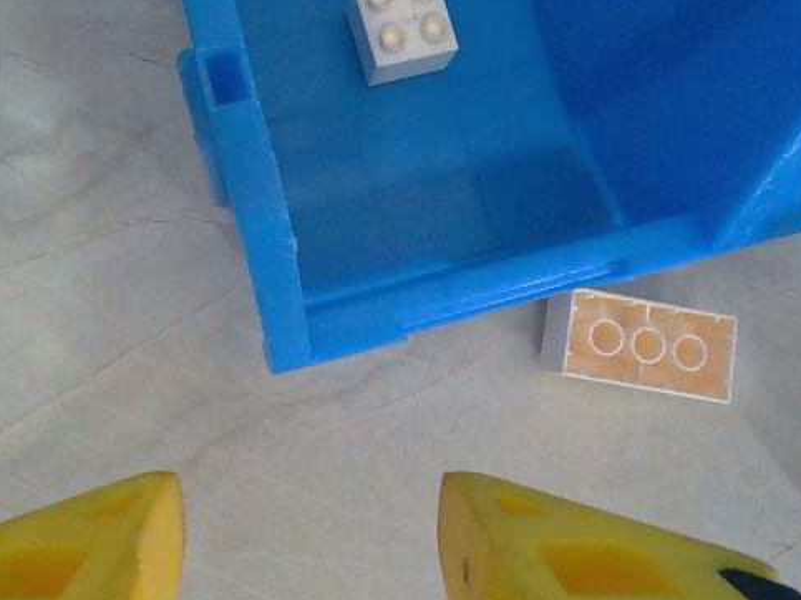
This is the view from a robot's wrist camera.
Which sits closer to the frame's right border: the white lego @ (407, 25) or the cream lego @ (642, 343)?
the cream lego
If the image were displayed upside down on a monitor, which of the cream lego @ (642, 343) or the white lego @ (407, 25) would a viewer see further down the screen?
the white lego
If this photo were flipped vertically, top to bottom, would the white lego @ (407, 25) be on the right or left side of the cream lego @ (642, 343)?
left
